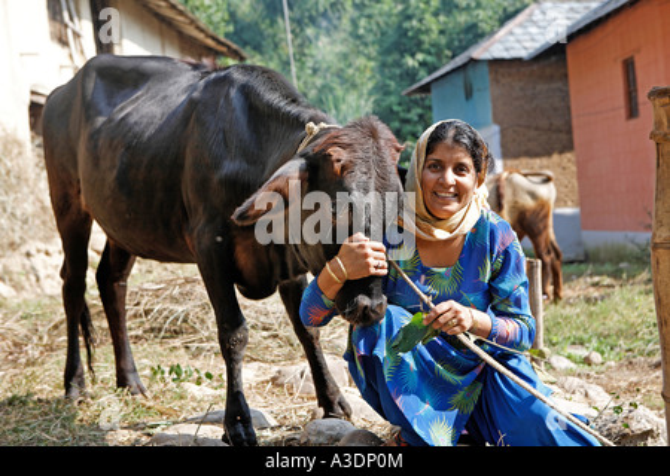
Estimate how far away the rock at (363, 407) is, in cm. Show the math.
Opposite edges: (344, 387), (377, 423)
True size: about 27.7 cm
Apparent size = sqrt((377 - 344)^2 + (423 - 387)^2) = 49 px
Focal length: about 730 px
Depth = focal length * true size / apparent size = 730 * 27.7 / 49 = 412.7 cm
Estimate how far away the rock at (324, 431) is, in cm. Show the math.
Opposite edges: (302, 431), (355, 429)
True size: about 25.4 cm
Apparent size = sqrt((355 - 302)^2 + (431 - 429)^2) = 53 px
Depth = focal length * true size / apparent size = 730 * 25.4 / 53 = 349.8 cm
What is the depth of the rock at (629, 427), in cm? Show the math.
Opposite edges: (592, 424), (665, 424)
True size: about 32.8 cm
Apparent size = 665 - 592 = 73 px
Depth = focal length * true size / apparent size = 730 * 32.8 / 73 = 328.0 cm
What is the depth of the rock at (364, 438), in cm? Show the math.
Opposite edges: (337, 443), (384, 443)
True size: about 19.8 cm
Apparent size = 384 - 337 = 47 px
Depth = focal length * true size / apparent size = 730 * 19.8 / 47 = 307.5 cm
